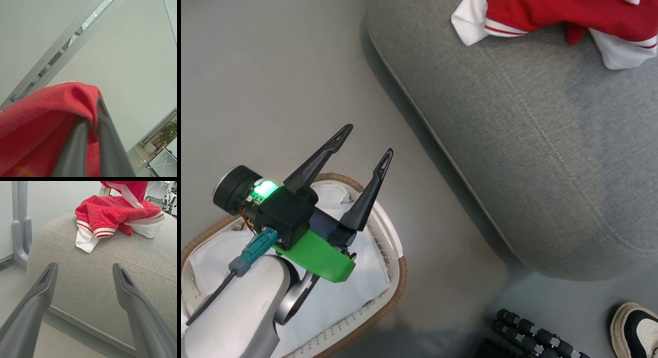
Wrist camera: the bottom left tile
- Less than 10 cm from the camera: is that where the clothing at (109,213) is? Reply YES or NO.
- NO
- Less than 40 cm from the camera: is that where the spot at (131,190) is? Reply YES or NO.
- YES
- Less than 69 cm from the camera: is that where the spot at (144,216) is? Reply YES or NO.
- YES
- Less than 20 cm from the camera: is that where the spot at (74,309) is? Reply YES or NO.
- NO
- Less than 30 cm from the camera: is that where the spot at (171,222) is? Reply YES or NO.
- NO
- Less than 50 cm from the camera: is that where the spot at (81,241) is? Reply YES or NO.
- YES
